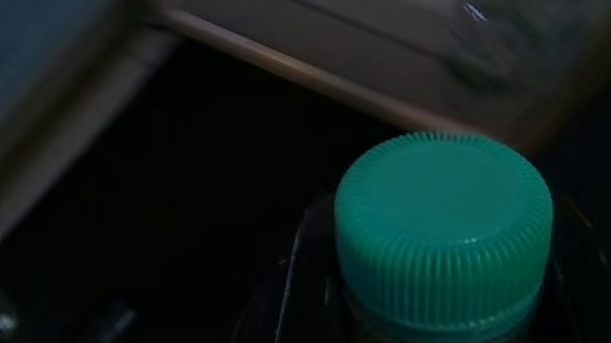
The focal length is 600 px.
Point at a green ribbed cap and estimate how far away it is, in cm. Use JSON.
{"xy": [442, 212], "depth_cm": 7.0}
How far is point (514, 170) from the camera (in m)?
0.074
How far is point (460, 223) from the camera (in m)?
0.068
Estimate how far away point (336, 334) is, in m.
0.070
